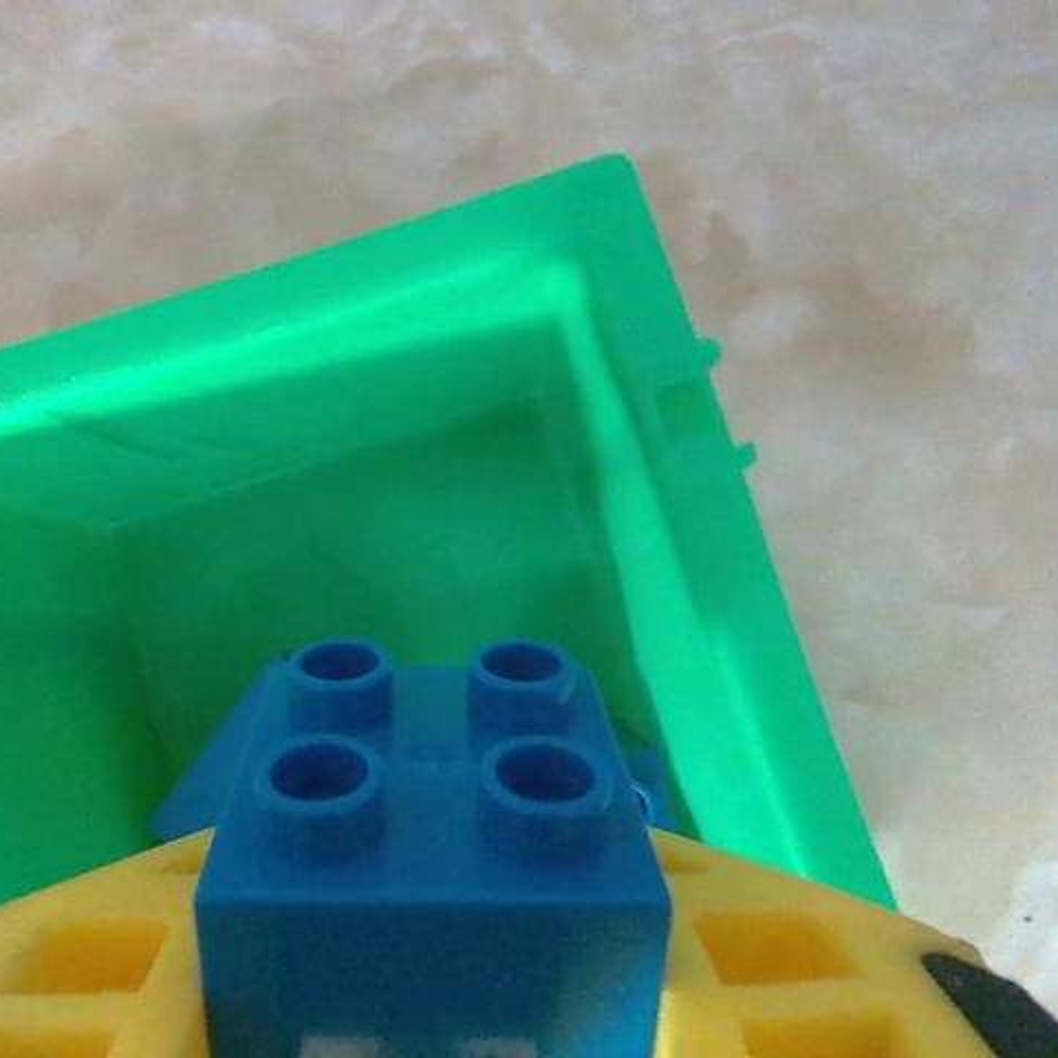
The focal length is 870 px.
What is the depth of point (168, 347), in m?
0.11
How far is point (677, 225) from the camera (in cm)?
18.9
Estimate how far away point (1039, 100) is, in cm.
18.4
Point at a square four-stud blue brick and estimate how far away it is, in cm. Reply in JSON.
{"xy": [433, 816], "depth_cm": 6.5}
